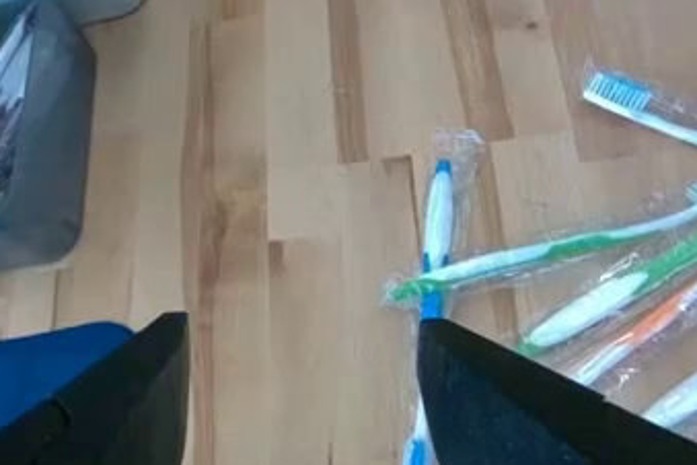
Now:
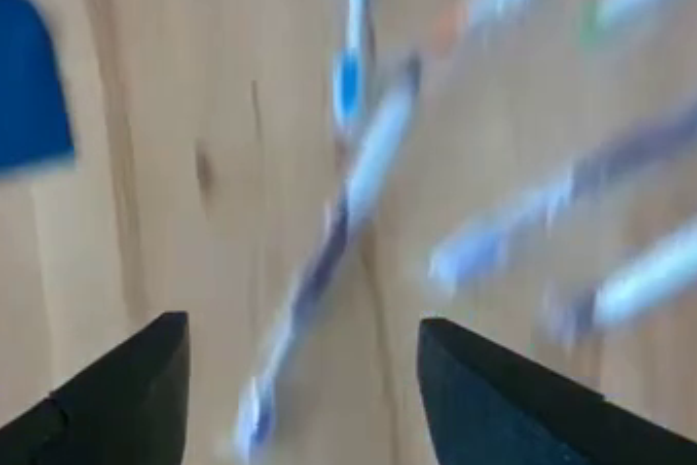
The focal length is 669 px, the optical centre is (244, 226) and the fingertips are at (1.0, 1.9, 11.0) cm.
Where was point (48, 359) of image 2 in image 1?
out of view
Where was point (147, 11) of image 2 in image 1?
[241, 367]
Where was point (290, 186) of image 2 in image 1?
out of view
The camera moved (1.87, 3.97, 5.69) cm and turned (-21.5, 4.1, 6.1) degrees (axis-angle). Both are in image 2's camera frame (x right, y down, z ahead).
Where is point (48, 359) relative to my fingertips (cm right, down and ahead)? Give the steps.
Same point in image 1: out of view, so can't triangulate
Depth: about 33.3 cm
Right of the camera = (x - centre x) * depth / focal length = (48 - 244) * 33.3 / 669 = -9.8 cm
Down from the camera = (y - centre y) * depth / focal length = (359 - 226) * 33.3 / 669 = 6.6 cm
From the fingertips = (right, down, depth) - fingertips = (-9.8, 6.6, 33.3) - (1.0, 1.9, 11.0) = (-10.8, 4.7, 22.3) cm
Between the fingers? no
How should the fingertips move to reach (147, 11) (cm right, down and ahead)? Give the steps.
Same point in image 1: (241, 367)
Lens distortion: small
Without the rotation = (241, 367) rotated by (21.5, -4.1, -6.1) degrees = (194, 115)
Disparity in y = 115 - 11 = 104 px
Pixels from centre = 115 - 226 = -111 px
Depth = (focal length * move down - pixels from centre * move ahead) / disparity = (669 * 3.97 - (-111) * 5.69) / 104 = (2655.93 - (-631.59)) / 104 = 3287.52 / 104 = 31.6 cm
Right of the camera = (x - centre x) * depth / focal length = (147 - 244) * 31.6 / 669 = -4.6 cm
Down from the camera = (y - centre y) * depth / focal length = (11 - 226) * 31.6 / 669 = -10.2 cm
From the fingertips = (right, down, depth) - fingertips = (-4.6, -10.2, 31.6) - (1.0, 1.9, 11.0) = (-5.6, -12.1, 20.6) cm
Between the fingers? no
